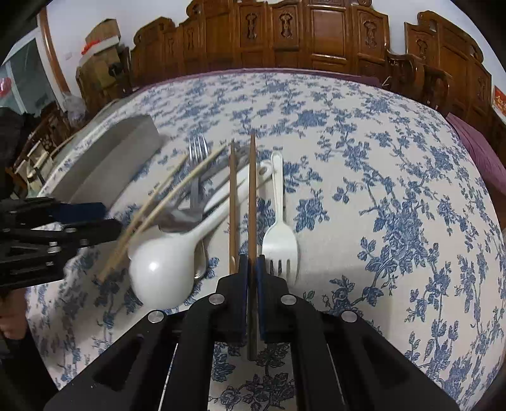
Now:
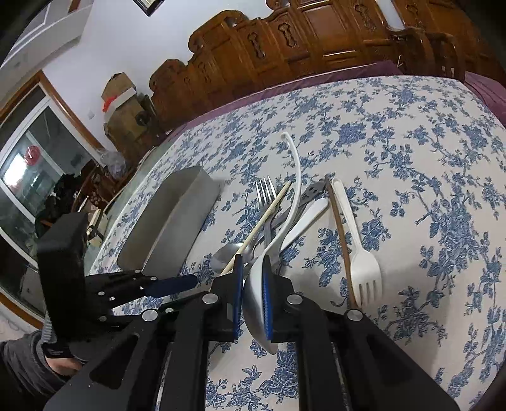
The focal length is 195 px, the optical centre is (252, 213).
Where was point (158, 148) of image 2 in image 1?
[120, 101]
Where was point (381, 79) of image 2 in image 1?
[360, 86]
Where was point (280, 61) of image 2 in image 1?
[267, 46]
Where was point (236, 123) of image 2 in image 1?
[201, 89]
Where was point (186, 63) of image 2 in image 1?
[176, 25]
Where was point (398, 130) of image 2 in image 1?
[361, 129]
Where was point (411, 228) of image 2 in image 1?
[354, 217]
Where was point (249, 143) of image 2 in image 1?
[206, 107]
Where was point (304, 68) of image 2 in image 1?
[288, 59]
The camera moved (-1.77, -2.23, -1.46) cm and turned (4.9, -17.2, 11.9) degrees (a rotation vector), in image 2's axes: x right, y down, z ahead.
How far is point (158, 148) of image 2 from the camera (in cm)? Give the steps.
In image 1: (120, 101)
Lens distortion: too large to triangulate
Depth by eye ≈ 90.7 cm
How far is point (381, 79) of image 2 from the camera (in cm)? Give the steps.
In image 1: (360, 86)
Lens distortion: too large to triangulate
Depth by eye ≈ 31.8 cm
